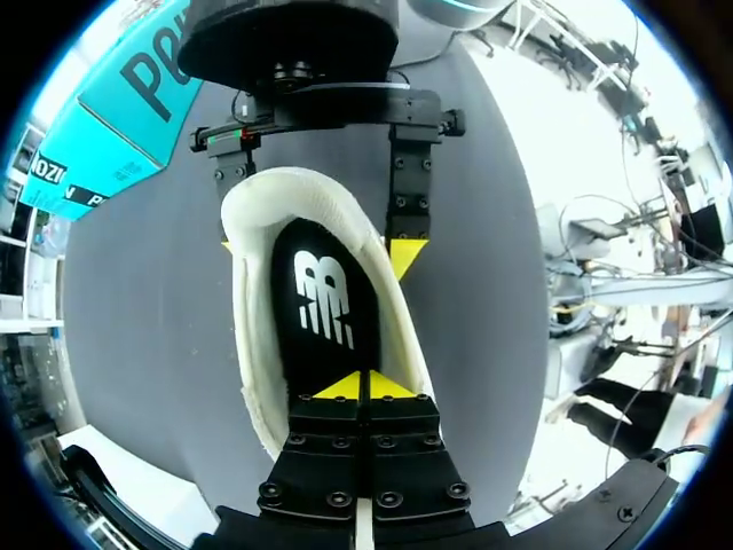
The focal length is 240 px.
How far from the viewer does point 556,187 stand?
41.18 inches

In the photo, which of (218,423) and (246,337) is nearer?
(246,337)

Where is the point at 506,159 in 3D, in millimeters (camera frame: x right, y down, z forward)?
(144, -127, 197)

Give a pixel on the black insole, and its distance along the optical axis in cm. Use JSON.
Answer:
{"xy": [315, 309], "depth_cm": 13.7}

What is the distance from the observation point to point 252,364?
9.0cm

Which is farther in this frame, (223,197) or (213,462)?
(213,462)

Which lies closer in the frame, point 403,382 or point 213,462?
point 403,382

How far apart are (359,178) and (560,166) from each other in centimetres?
169.0

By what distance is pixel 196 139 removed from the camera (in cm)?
9.2

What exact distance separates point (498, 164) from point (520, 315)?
0.149m

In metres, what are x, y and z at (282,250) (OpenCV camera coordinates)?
(-0.050, -0.018, 0.133)

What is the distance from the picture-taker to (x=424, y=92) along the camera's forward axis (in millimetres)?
83

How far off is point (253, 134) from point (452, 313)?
0.597ft

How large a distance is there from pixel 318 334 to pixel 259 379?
0.050 metres

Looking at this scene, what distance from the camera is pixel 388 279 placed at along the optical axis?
0.309 ft

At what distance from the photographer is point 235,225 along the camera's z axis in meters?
0.078

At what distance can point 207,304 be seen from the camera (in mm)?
169

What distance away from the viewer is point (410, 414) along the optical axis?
7.9cm
